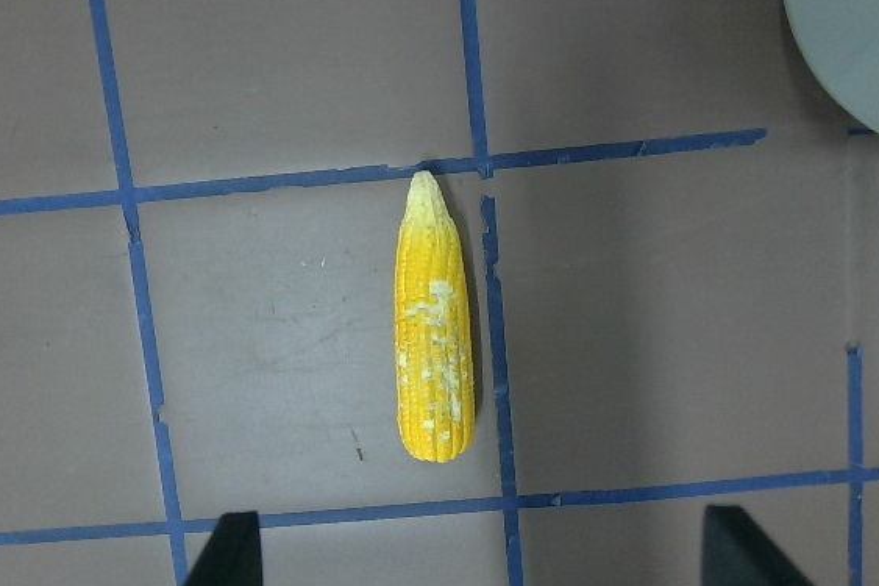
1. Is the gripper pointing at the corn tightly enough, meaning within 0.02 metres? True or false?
False
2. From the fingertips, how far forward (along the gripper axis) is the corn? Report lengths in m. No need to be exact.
0.27 metres
